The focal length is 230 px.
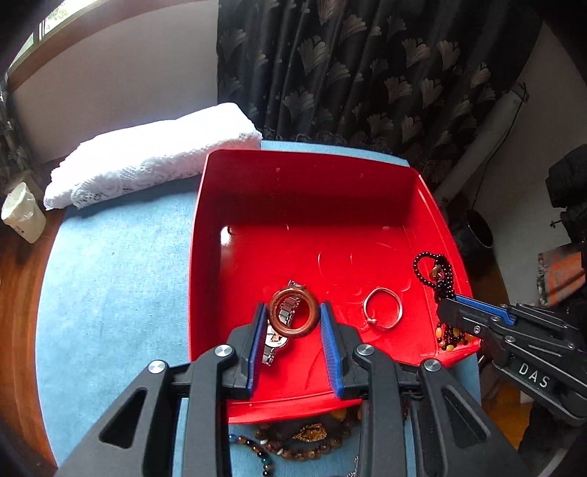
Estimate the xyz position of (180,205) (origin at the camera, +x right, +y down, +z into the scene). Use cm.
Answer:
(-13.3, -5.2, 23.8)

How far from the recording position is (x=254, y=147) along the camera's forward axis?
25.6cm

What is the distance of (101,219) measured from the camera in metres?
0.21

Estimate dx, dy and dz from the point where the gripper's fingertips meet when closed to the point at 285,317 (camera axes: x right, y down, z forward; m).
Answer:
(-0.007, 0.026, 0.063)

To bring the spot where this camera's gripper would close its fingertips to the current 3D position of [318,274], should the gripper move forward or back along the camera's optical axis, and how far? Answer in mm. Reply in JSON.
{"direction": "forward", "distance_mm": 99}

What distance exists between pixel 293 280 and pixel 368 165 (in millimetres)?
157

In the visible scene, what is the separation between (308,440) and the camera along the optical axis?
14.5cm

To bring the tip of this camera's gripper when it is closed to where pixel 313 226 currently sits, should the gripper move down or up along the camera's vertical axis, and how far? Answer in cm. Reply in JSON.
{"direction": "up", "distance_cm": 6.1}

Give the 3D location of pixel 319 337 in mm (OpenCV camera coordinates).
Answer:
(24, 81, 197)

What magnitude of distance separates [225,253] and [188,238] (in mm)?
45

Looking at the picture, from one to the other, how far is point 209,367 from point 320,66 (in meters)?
0.79

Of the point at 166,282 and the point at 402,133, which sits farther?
the point at 402,133

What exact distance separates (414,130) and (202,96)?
35.39 inches

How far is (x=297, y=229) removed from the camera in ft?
0.82

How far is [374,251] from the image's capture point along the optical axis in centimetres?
25.6

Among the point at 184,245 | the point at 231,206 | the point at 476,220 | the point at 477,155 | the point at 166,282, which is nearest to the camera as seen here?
the point at 166,282

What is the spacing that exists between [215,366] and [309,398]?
0.457ft

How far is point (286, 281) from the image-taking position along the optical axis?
0.22 m

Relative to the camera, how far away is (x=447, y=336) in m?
0.13

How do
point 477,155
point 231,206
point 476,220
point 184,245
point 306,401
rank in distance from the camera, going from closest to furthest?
1. point 306,401
2. point 184,245
3. point 231,206
4. point 477,155
5. point 476,220

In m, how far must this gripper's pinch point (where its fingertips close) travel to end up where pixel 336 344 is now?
0.05

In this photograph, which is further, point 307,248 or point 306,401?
point 307,248

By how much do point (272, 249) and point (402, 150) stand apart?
0.95 meters

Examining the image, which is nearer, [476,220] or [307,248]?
[307,248]

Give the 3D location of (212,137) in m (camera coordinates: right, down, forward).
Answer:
(-0.100, -0.139, 0.241)

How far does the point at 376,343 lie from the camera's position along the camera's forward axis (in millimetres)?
202

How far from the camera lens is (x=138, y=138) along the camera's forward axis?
0.780 ft
